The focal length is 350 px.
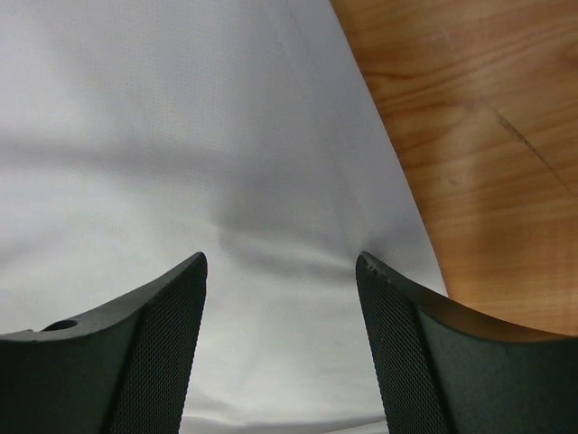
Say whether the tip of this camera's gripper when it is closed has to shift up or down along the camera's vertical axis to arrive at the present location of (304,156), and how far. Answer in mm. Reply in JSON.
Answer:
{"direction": "up", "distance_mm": 42}

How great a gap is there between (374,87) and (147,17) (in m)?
0.08

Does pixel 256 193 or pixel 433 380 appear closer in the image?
pixel 433 380

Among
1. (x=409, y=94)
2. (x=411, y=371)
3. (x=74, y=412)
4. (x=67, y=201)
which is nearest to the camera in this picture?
(x=74, y=412)

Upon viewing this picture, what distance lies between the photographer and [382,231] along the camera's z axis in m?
0.14

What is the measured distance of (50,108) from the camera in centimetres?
14.5

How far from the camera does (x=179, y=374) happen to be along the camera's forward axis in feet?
0.36

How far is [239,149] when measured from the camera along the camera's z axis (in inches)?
5.37

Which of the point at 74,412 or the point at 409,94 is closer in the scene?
the point at 74,412

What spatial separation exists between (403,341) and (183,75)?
11.4cm

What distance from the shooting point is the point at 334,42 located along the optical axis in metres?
0.11

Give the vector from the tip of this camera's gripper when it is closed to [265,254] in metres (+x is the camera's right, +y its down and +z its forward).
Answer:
(-0.008, -0.003, 0.009)

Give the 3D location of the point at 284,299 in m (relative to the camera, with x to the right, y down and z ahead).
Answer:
(0.000, 0.041, 0.170)

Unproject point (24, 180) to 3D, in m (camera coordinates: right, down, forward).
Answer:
(-0.126, -0.017, 0.168)

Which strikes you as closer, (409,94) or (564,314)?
(409,94)

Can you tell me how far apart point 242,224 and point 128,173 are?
0.06 m

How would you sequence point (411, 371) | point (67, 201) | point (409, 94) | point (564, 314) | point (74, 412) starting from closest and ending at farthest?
1. point (74, 412)
2. point (411, 371)
3. point (409, 94)
4. point (564, 314)
5. point (67, 201)

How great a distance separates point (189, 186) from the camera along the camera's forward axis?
150 mm

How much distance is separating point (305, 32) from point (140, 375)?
10.9cm

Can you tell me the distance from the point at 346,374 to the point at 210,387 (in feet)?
0.30

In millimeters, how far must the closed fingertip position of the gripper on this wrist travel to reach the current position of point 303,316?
39

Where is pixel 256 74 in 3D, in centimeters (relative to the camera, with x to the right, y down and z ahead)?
(-1.0, -4.9, 12.1)

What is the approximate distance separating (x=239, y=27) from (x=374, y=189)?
74 millimetres

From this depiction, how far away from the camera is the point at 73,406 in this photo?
60mm

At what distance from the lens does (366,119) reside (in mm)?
121

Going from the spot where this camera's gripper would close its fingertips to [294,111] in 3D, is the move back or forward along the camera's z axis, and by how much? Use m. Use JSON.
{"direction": "back", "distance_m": 0.024}

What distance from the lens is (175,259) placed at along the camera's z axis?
0.566ft
